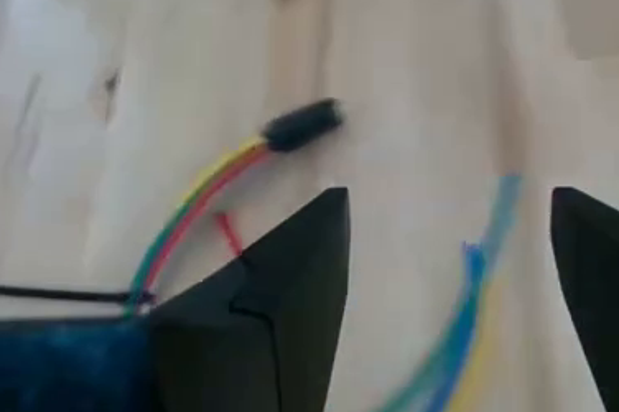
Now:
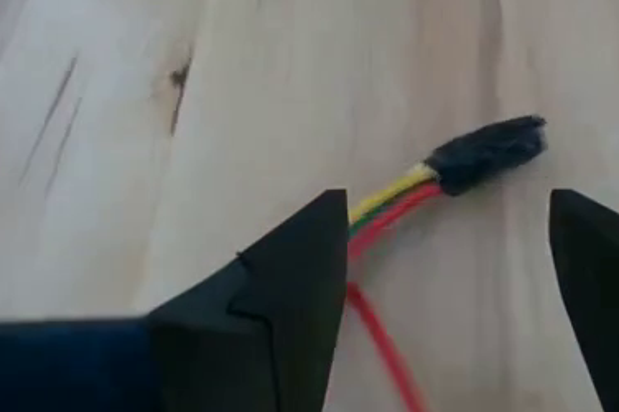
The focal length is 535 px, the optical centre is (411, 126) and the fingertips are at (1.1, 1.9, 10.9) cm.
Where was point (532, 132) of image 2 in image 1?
[336, 106]
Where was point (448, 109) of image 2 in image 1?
[290, 93]
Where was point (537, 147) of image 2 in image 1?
[336, 119]
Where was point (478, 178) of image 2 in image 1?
[300, 139]
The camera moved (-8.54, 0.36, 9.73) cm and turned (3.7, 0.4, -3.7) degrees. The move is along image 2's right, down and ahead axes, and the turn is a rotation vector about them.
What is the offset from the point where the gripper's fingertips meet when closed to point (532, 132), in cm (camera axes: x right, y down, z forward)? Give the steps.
In image 1: (336, 106)
Lens distortion: small
Corrected for the turn = (336, 106) rotated by (-3.7, -0.4, 3.7) degrees = (333, 136)
Disparity in x = 333 - 532 = -199 px
Pixels from centre = 333 - 411 = -78 px
Depth = (focal length * move right - pixels from centre * move ahead) / disparity = (535 * (-8.54) - (-78) * 9.73) / (-199) = (-4568.9 - (-758.94)) / (-199) = -3809.96 / (-199) = 19.1 cm
Right of the camera = (x - centre x) * depth / focal length = (532 - 411) * 19.1 / 535 = 4.3 cm
Down from the camera = (y - centre y) * depth / focal length = (132 - 126) * 19.1 / 535 = 0.2 cm
Offset = (right, down, depth) - fingertips = (4.3, 0.2, 19.1) - (1.1, 1.9, 10.9) = (3.2, -1.7, 8.2) cm
Between the fingers? no
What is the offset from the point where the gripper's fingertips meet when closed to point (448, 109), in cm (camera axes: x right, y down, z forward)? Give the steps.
In image 1: (290, 93)
Lens distortion: small
Corrected for the turn = (290, 93) rotated by (-3.7, -0.4, 3.7) degrees = (288, 120)
Disparity in x = 288 - 448 = -160 px
Pixels from centre = 288 - 411 = -123 px
Depth = (focal length * move right - pixels from centre * move ahead) / disparity = (535 * (-8.54) - (-123) * 9.73) / (-160) = (-4568.9 - (-1196.79)) / (-160) = -3372.11 / (-160) = 21.1 cm
Right of the camera = (x - centre x) * depth / focal length = (448 - 411) * 21.1 / 535 = 1.5 cm
Down from the camera = (y - centre y) * depth / focal length = (109 - 126) * 21.1 / 535 = -0.7 cm
Offset = (right, down, depth) - fingertips = (1.5, -0.7, 21.1) - (1.1, 1.9, 10.9) = (0.4, -2.6, 10.2) cm
Between the fingers? no
